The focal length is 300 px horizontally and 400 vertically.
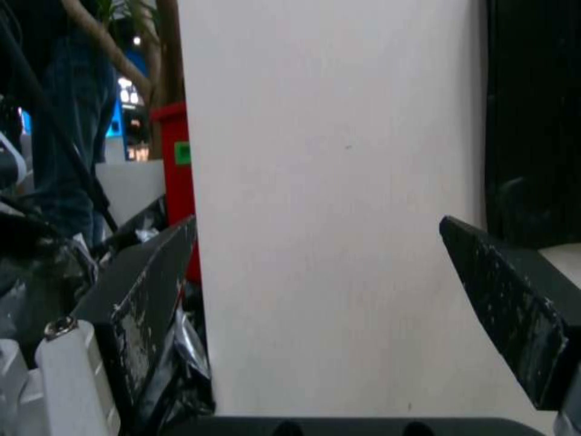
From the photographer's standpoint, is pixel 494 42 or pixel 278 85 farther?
pixel 278 85

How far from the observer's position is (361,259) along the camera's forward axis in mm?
460

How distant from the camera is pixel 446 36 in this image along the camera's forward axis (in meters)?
0.384

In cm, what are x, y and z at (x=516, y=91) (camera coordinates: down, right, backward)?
(-11.4, 27.2, -35.0)

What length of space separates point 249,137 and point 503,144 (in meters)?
0.354

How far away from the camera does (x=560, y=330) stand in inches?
2.78

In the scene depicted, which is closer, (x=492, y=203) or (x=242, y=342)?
(x=492, y=203)

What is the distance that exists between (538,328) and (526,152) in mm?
372

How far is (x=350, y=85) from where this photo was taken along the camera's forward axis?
426 millimetres

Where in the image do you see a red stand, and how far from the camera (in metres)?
[175,176], 0.691 metres

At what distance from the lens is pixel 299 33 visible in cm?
43.4

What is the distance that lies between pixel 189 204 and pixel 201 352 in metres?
0.259

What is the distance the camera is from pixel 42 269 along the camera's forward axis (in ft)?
1.297

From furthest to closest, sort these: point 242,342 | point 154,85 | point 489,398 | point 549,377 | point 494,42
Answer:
1. point 154,85
2. point 242,342
3. point 489,398
4. point 494,42
5. point 549,377

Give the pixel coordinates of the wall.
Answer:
(333, 212)

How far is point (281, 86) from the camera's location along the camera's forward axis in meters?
0.453

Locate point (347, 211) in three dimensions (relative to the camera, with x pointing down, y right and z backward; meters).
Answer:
(-0.009, 0.087, -0.455)

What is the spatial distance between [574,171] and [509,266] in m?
0.388

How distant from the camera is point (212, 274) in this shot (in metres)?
0.539
